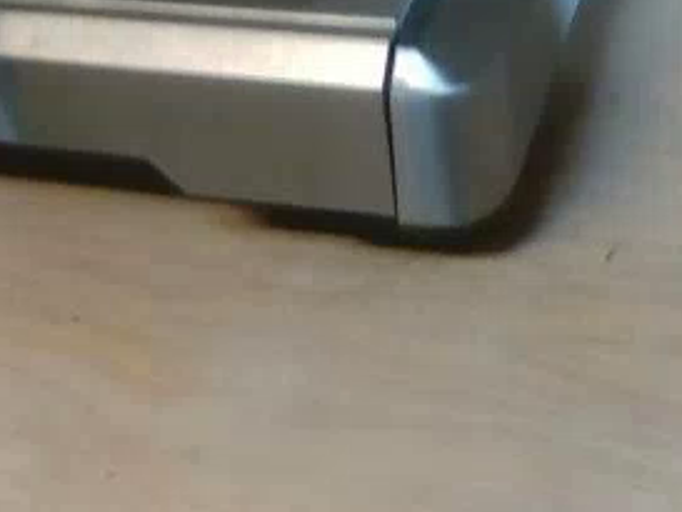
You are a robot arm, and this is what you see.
Now find how far the espresso machine located at column 133, row 61 is from the spot at column 500, row 238. In centimeters, please. Format: JSON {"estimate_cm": 9.6}
What's the depth to the espresso machine located at column 133, row 61? In centimeters, please. Format: JSON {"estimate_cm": 36.1}
Range to the spot at column 6, row 390? In centimeters, please. Format: JSON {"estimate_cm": 37.6}
How far apart, point to point, are the spot at column 508, row 3 and the spot at column 473, row 173? In centimeters, please. Format: JSON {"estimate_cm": 3.9}
From where this photo was taken, how far away is the spot at column 560, row 33? In centimeters, please. Format: JSON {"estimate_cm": 37.2}
what's the real distance the spot at column 560, row 33 to the spot at column 380, row 148
In centimeters, please. Format: JSON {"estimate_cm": 5.9}
Estimate how far the spot at column 6, row 390 lies from the spot at column 675, row 265 in the physical scene. In centimeters, please. Format: JSON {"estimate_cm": 16.3}
